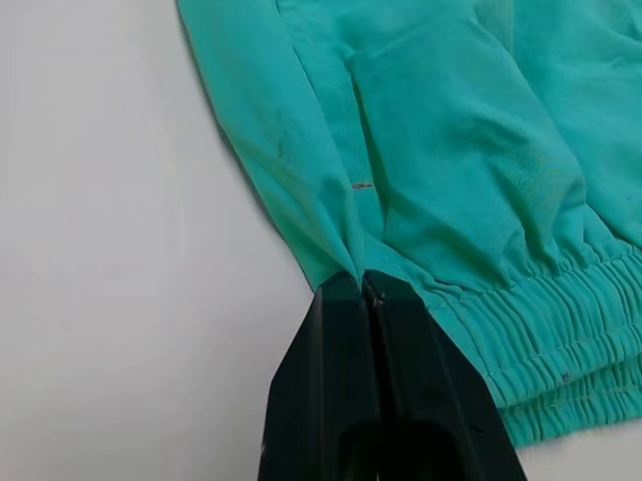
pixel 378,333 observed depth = 0.072 meters
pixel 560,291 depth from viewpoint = 0.103 meters
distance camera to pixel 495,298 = 0.101 meters
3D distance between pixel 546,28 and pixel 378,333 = 0.130 meters
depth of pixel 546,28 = 0.146 meters
